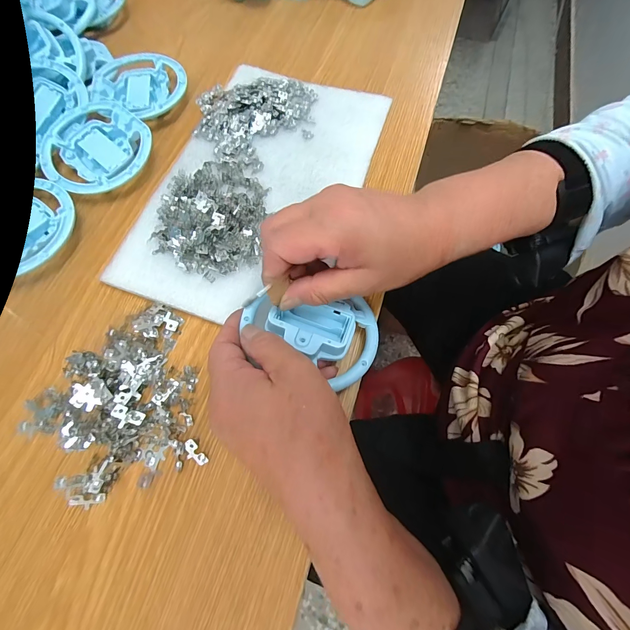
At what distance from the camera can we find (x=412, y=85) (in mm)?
393

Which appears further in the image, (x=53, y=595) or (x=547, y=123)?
(x=547, y=123)

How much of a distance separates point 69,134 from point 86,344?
22.4 centimetres

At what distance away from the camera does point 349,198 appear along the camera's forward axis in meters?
0.188

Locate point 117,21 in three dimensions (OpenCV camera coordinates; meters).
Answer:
(-0.265, -0.393, 0.427)

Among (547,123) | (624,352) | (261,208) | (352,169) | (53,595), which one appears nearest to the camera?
(624,352)

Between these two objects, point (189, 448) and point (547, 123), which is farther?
point (547, 123)

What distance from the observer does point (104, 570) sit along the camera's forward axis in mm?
208

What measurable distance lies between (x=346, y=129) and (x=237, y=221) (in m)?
0.172

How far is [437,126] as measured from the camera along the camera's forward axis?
0.851m

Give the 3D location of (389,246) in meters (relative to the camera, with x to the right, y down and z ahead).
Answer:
(0.045, -0.041, 0.193)

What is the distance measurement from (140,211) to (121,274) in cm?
7.2

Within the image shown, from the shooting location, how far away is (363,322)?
252 mm

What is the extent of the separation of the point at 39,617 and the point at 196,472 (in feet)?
0.393

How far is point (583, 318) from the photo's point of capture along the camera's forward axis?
0.232 m

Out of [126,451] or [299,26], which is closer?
[126,451]

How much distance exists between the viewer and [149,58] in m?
0.369

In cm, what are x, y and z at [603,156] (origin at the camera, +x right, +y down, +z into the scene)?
(21.0, -11.5, 23.2)

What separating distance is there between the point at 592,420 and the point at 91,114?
0.504 m

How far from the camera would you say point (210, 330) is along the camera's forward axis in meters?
0.268

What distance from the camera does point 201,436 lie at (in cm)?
23.5

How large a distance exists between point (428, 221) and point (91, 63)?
1.480ft

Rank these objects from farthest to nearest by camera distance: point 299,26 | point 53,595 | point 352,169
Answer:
point 299,26, point 352,169, point 53,595
